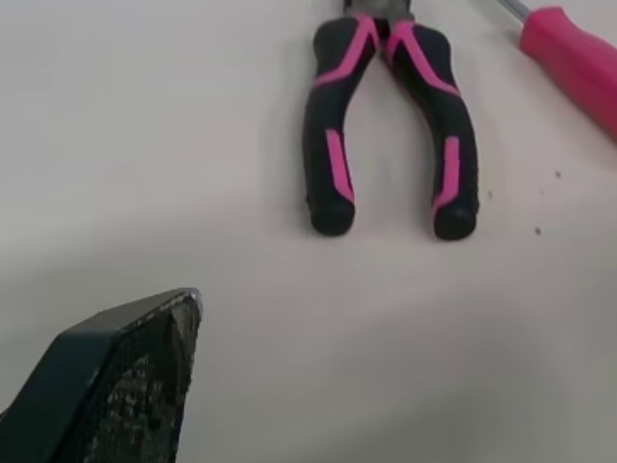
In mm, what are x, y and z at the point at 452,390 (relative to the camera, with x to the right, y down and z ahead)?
(32, 35, 145)

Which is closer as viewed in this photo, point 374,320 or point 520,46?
point 374,320

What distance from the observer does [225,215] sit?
0.558 feet

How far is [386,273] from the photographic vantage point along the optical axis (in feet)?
0.539

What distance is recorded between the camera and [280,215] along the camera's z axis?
17.2cm

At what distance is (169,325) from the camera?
0.091m

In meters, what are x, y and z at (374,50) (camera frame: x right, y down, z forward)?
(0.021, -0.058, 0.215)

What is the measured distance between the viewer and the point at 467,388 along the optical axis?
14.5 cm

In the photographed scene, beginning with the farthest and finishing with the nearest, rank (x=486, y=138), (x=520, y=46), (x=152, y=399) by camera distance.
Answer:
(x=520, y=46) → (x=486, y=138) → (x=152, y=399)

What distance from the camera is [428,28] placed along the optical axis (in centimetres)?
21.6

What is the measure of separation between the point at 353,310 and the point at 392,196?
39 millimetres

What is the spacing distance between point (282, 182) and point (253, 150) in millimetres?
13

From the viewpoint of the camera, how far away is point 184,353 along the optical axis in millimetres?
98

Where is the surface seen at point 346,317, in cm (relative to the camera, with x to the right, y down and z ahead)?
(0.9, 2.0, 15.5)

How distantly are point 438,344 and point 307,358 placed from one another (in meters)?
0.031

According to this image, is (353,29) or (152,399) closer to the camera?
(152,399)

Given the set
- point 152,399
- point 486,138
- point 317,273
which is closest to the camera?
point 152,399

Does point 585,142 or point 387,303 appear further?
point 585,142

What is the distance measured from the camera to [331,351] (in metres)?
0.148

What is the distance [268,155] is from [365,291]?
0.049 m

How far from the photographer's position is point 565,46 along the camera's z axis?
0.734 feet

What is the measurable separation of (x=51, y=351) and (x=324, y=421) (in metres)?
0.074

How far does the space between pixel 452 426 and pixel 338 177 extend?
2.68 inches
